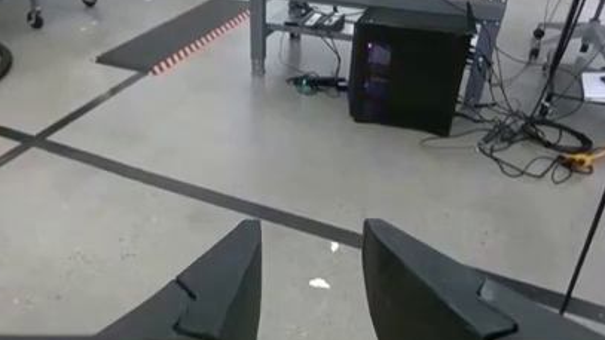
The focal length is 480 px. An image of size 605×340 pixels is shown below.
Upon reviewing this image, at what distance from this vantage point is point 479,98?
227.2 centimetres

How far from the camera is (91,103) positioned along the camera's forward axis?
2339mm

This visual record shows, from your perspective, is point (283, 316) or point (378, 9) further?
point (378, 9)

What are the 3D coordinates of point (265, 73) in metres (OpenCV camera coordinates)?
(-0.213, -0.543, 2.668)

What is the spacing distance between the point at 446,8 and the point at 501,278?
1134 millimetres

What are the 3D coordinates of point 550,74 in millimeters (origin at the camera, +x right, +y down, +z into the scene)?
(1205, -467, 2416)

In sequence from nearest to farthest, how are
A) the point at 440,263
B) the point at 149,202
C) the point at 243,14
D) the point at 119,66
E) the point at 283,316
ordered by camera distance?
the point at 440,263, the point at 283,316, the point at 149,202, the point at 119,66, the point at 243,14

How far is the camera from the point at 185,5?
3629mm

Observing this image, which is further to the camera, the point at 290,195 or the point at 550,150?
the point at 550,150

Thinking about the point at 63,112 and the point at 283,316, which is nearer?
the point at 283,316

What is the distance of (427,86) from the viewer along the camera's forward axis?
2074 millimetres

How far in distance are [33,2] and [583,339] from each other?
12.189 ft

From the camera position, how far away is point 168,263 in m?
1.512

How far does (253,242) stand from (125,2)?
4032 mm

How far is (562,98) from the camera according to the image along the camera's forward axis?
2.312 meters

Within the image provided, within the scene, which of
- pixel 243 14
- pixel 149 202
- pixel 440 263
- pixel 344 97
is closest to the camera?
pixel 440 263

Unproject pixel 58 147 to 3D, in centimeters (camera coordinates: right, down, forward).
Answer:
(-106.8, -9.7, 200.9)

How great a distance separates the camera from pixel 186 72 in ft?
8.725

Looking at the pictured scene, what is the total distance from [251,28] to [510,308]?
261.9cm

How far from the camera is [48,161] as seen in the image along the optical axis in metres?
1.926

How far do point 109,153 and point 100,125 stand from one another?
263 mm

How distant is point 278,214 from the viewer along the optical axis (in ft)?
5.683

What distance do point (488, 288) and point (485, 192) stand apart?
1936 mm
